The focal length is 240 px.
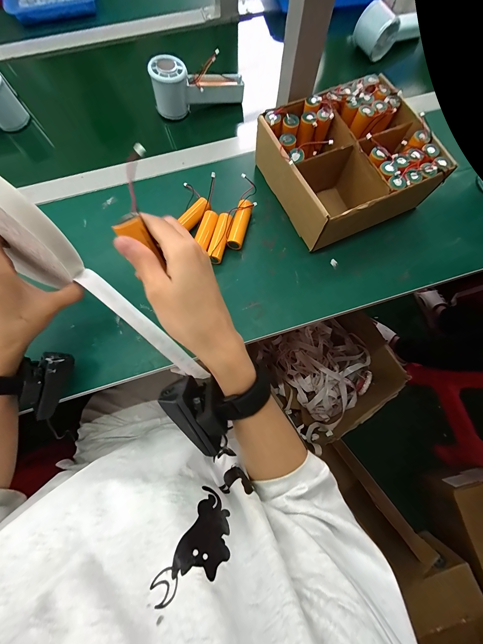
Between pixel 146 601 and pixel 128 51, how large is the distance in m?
1.10

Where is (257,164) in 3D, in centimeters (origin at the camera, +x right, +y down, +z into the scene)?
(2.5, -25.6, 38.8)

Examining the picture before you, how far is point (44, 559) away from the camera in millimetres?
165

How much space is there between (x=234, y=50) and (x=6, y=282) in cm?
67.9

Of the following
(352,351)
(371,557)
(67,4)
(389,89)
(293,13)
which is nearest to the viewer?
(371,557)

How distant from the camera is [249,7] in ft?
1.63

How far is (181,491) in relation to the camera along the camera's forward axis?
0.20 metres

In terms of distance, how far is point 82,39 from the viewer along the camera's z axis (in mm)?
469

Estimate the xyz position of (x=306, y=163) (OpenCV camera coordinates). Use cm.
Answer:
(8.4, -20.5, 30.7)

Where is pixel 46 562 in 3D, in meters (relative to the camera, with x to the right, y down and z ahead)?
(-0.134, 0.164, 0.163)

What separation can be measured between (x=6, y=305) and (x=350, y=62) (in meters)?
0.74

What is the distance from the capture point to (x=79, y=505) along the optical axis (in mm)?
197

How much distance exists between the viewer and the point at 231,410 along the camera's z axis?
0.650ft

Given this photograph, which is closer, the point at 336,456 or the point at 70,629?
the point at 70,629

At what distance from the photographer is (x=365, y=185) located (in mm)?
311

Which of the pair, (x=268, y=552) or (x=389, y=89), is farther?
(x=389, y=89)

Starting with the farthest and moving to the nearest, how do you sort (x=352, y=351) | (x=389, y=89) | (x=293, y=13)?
(x=352, y=351)
(x=389, y=89)
(x=293, y=13)

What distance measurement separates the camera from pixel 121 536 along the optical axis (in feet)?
0.58

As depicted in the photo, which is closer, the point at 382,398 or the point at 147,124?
the point at 382,398

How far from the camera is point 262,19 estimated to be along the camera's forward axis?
19.83 inches

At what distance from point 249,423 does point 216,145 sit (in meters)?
0.43

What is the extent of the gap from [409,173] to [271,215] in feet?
0.58

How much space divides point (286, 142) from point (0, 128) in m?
0.49
